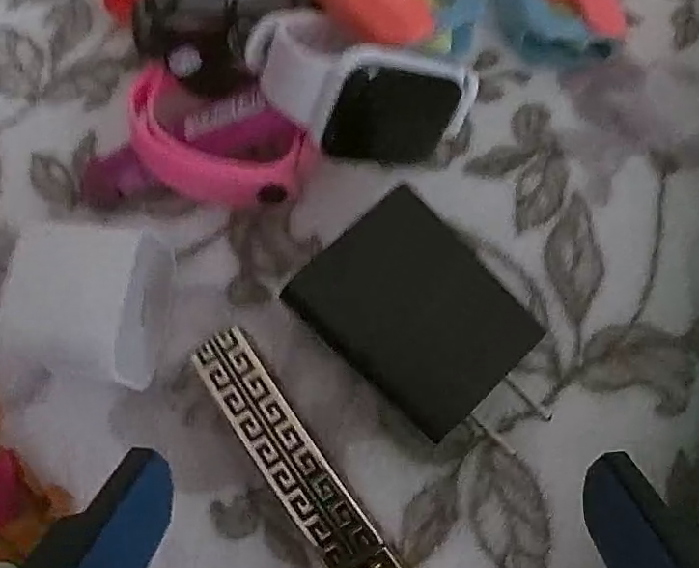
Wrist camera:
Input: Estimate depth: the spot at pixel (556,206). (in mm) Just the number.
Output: 168
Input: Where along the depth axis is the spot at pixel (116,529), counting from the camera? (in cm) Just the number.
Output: 8.7
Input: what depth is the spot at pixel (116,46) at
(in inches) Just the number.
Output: 8.2
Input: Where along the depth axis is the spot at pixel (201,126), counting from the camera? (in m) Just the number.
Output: 0.166
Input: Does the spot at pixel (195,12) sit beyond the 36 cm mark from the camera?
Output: no
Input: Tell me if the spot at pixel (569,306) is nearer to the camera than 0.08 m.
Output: no
